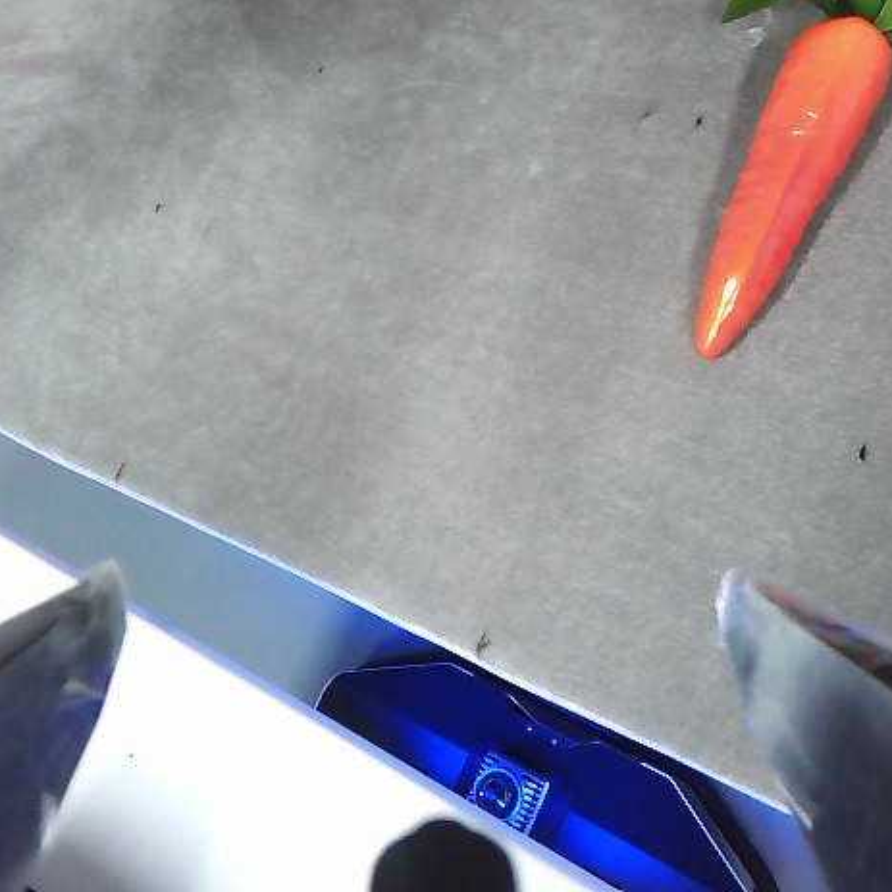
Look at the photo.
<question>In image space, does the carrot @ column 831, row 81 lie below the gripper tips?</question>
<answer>no</answer>
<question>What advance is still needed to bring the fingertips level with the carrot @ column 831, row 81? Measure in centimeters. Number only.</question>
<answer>23.9</answer>
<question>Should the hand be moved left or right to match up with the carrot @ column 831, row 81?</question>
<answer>right</answer>
